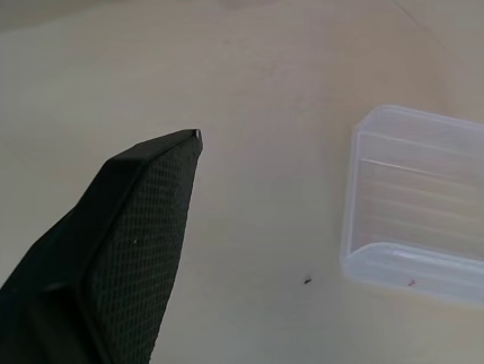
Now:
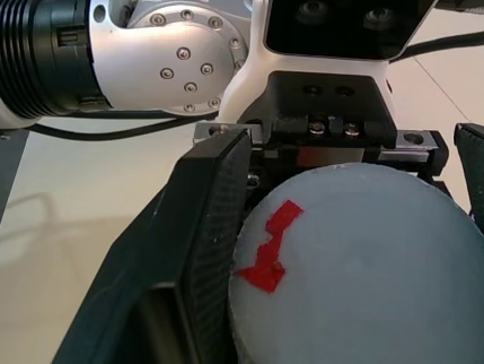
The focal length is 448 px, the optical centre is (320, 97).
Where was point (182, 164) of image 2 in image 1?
on the gripper
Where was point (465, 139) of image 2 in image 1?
on the gripper
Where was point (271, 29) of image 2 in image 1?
out of view
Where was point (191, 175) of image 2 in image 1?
on the gripper
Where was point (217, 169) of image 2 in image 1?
on the gripper
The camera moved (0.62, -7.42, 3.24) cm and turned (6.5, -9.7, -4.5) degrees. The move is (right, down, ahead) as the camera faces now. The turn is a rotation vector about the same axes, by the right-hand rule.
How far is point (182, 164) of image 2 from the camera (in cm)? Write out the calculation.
Same point in image 1: it moves with the camera, so can't triangulate
Depth ≈ 7.7 cm
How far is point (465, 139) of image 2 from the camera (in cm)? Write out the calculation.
Same point in image 1: it moves with the camera, so can't triangulate
Depth ≈ 10.2 cm
